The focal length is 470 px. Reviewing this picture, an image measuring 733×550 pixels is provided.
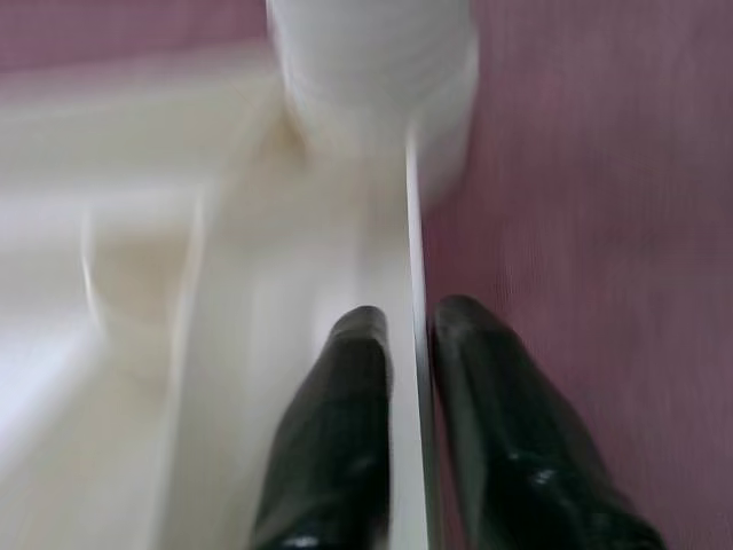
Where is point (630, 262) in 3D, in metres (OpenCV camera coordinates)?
(0.075, -0.004, 0.134)

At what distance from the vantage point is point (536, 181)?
0.15m

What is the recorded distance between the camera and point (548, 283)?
13.7cm

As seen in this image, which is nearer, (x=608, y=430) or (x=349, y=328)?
(x=349, y=328)

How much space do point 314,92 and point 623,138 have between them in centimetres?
10.0

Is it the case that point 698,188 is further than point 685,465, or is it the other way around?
point 698,188

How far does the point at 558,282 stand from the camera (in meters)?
0.14

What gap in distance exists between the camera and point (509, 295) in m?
0.14

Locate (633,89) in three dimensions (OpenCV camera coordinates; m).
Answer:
(0.088, -0.062, 0.154)

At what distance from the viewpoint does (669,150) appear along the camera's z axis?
0.472 feet

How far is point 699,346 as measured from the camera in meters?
0.12

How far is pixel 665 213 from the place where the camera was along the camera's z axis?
136 millimetres

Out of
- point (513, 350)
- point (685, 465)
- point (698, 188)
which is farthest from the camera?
point (698, 188)

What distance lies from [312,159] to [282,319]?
5.7 cm

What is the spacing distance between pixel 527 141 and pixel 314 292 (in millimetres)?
88

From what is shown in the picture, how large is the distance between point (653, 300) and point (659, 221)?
0.98 inches

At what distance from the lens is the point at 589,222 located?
0.14 m

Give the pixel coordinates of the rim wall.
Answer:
[412, 229]
